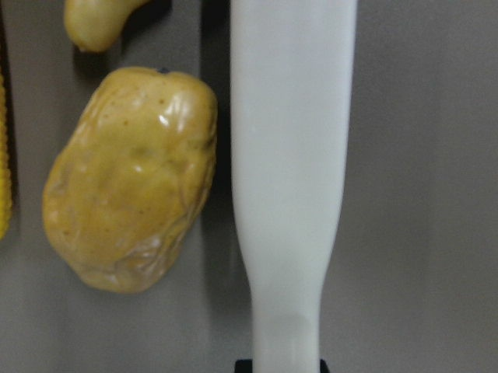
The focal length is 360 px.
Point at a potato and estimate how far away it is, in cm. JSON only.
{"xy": [132, 178], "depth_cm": 12.1}
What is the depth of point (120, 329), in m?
0.19
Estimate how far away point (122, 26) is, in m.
0.15
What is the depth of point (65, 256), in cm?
13.2
